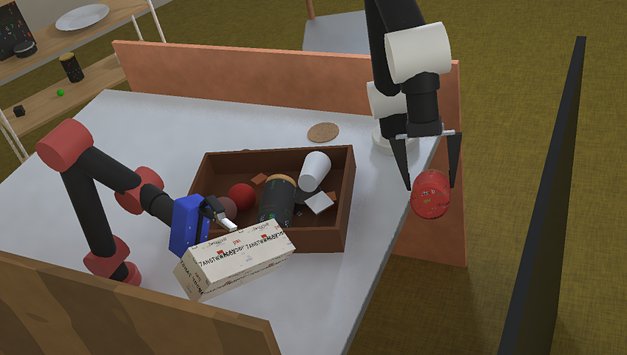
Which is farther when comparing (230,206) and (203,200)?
(230,206)

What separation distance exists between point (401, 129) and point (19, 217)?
107.8 centimetres

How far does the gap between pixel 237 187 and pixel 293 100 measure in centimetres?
59.4

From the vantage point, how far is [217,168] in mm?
1726

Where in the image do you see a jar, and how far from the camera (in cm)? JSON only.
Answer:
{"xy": [278, 200], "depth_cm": 147.9}

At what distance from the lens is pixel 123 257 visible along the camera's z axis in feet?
4.680

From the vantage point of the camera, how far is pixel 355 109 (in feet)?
6.566

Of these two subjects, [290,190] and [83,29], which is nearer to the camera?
[290,190]

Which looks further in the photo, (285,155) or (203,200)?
(285,155)

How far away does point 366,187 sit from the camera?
62.83 inches

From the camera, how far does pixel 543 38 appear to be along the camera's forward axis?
3.340 meters

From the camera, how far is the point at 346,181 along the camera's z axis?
1511mm

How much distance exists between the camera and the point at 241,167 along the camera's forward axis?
171.0cm

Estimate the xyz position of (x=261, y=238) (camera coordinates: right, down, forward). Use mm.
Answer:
(-96, 113, 1174)

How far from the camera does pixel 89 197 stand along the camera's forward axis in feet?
4.137

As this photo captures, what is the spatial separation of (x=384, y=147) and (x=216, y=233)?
19.59 inches

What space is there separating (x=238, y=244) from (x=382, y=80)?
61.7cm

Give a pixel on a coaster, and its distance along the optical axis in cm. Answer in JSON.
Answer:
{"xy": [323, 132], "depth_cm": 179.8}

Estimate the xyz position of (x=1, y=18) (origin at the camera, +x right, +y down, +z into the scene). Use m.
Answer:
(-1.214, -0.619, 2.469)
